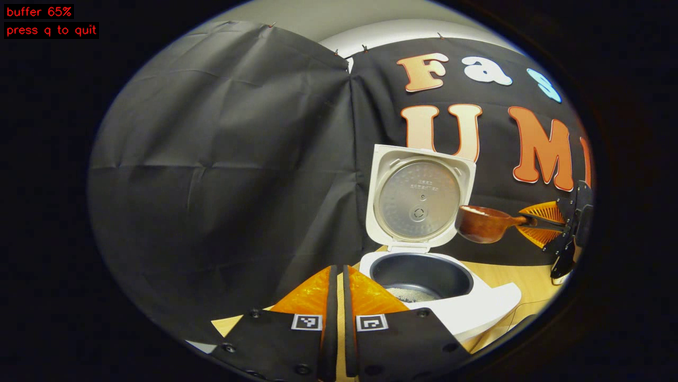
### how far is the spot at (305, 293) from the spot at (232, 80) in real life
As the crow flies, the spot at (232, 80) to the spot at (305, 293) is 762 millimeters.

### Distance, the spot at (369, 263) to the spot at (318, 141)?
The distance of the spot at (369, 263) from the spot at (318, 141) is about 631 millimeters.

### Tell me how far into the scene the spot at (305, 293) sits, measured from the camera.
The camera sees the spot at (305, 293) at a depth of 96 millimeters.

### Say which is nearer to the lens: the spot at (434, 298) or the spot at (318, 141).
Between the spot at (434, 298) and the spot at (318, 141), the one more in the foreground is the spot at (434, 298).

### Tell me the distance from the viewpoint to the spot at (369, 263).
The image puts the spot at (369, 263) at a depth of 292 millimeters.

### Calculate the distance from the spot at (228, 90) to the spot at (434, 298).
A string stretched from the spot at (228, 90) to the spot at (434, 298) would measure 945 millimeters.

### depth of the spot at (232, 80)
The distance between the camera and the spot at (232, 80) comes out to 417 millimeters.

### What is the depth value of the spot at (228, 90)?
The estimated depth of the spot at (228, 90) from the camera is 415 millimeters.

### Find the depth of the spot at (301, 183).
In this image, the depth of the spot at (301, 183) is roughly 688 millimeters.

